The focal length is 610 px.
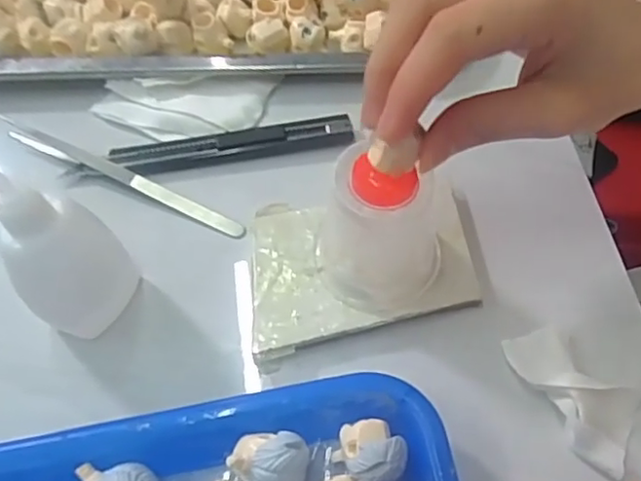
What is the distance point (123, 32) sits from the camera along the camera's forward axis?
0.35 metres

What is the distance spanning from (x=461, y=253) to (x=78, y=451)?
7.20 inches

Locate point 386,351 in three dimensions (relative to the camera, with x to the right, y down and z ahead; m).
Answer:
(0.032, 0.051, 0.275)

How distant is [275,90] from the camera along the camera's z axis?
357 mm

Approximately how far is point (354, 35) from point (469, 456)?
0.781ft

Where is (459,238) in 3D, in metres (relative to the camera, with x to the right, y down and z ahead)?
(0.071, 0.000, 0.299)

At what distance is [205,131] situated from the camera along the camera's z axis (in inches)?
13.30

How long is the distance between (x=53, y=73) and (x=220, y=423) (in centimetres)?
21.8

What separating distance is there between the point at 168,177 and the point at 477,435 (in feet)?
0.66

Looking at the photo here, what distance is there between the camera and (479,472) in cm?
24.4

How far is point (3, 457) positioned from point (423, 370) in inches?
6.50

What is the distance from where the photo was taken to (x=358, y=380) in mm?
242

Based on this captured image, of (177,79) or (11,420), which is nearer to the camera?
(11,420)

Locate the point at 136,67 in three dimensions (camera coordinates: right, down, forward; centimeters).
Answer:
(-9.3, -8.9, 35.0)

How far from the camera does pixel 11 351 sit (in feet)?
0.93

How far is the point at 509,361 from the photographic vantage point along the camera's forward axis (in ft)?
0.87

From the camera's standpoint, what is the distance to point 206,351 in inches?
11.02

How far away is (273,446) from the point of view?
224 millimetres

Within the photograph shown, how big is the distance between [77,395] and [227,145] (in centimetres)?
14.1

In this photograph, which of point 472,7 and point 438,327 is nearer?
point 472,7

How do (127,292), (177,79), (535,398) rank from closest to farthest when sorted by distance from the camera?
(535,398)
(127,292)
(177,79)

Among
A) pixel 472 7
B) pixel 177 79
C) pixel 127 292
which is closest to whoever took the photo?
pixel 472 7

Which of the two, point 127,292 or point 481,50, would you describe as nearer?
point 481,50
